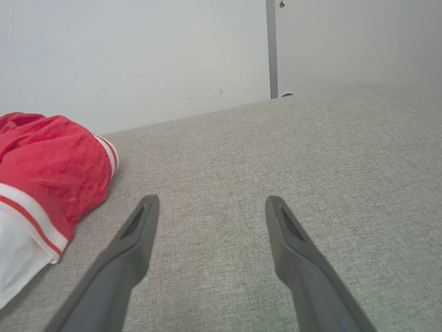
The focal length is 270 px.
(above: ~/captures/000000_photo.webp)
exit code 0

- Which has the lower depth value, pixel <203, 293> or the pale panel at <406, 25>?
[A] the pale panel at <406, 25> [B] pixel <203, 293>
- B
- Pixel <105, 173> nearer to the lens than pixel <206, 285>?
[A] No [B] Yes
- A
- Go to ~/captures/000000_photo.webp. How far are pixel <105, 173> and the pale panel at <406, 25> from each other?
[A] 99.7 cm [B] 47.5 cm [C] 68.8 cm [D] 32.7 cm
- C
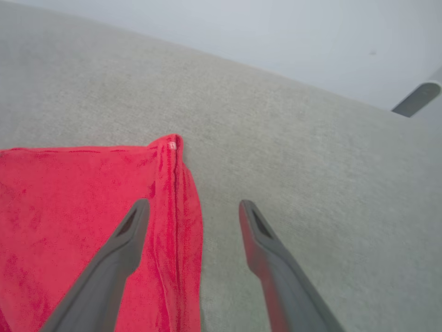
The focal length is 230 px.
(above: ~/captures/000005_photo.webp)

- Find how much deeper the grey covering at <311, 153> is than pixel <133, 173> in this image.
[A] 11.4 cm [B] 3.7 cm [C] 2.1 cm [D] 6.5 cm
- B
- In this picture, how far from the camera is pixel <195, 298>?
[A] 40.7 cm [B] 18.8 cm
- B
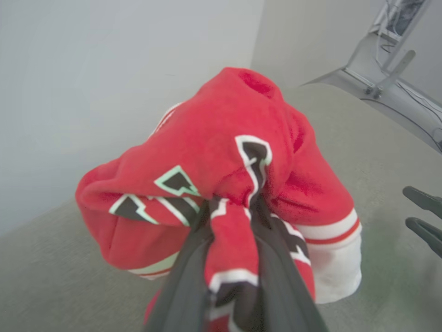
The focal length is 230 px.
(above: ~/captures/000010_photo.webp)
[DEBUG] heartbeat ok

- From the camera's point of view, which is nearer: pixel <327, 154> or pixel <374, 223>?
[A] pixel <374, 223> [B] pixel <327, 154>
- A
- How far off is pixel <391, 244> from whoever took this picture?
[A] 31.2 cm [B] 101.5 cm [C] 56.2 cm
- A
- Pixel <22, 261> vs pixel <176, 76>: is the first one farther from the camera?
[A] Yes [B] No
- B
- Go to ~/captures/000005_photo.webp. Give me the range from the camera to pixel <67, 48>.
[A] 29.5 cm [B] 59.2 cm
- A
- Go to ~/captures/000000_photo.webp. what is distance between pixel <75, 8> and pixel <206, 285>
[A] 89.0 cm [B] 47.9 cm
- B
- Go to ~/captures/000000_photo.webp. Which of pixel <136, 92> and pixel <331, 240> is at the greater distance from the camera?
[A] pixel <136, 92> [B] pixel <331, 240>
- A
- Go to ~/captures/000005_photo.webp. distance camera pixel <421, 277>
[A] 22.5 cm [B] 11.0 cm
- A
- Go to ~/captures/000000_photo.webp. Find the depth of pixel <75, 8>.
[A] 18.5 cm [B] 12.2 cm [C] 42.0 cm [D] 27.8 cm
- C
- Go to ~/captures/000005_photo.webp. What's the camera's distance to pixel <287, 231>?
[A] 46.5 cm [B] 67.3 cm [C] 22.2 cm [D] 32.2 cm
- C
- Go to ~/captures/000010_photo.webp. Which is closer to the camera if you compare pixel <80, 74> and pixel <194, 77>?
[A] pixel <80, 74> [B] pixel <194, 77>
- A
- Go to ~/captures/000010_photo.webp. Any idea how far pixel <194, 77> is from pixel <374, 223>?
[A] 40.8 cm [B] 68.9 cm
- A
